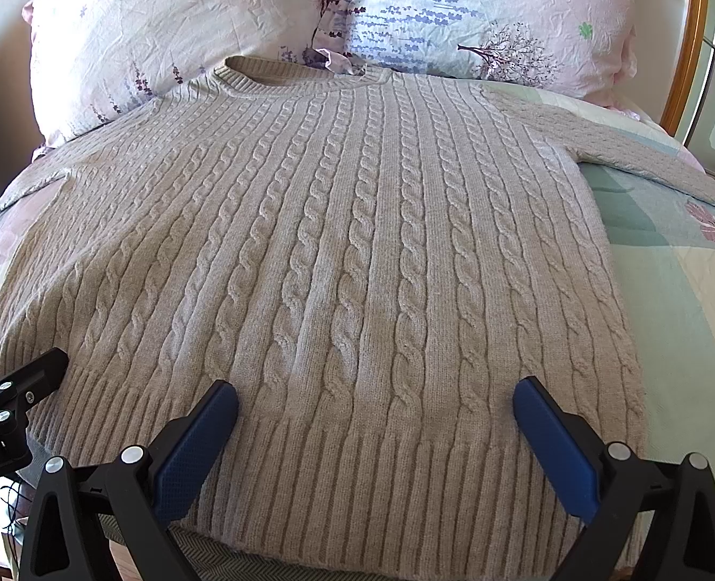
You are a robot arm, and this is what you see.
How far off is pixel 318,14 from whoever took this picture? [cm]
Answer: 34.7 centimetres
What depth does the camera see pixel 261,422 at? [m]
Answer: 0.104 metres
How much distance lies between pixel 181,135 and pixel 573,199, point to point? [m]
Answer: 0.238 metres
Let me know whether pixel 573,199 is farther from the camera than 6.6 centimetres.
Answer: yes
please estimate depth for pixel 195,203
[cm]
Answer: 16.7 centimetres
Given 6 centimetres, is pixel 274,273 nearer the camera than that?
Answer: no
